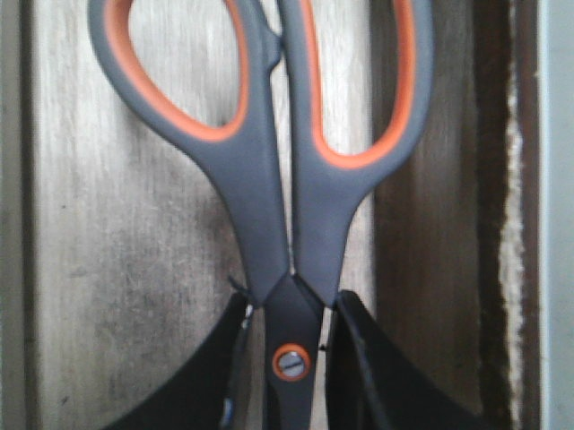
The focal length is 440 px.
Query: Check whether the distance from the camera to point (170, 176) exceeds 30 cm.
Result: No.
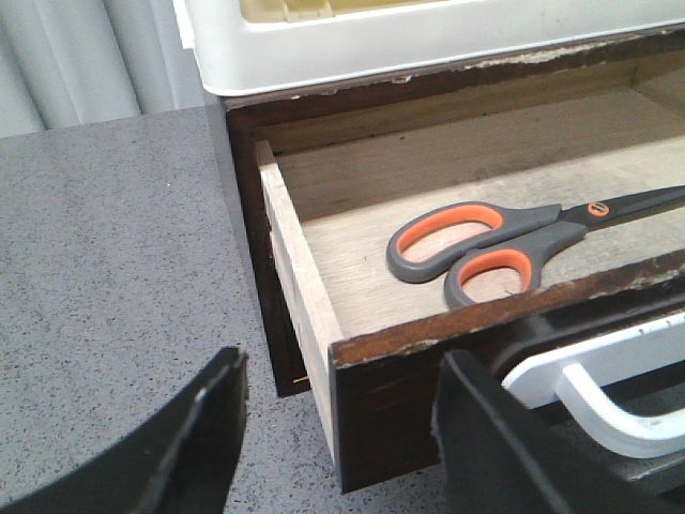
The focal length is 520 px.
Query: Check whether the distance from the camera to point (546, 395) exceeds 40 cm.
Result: No.
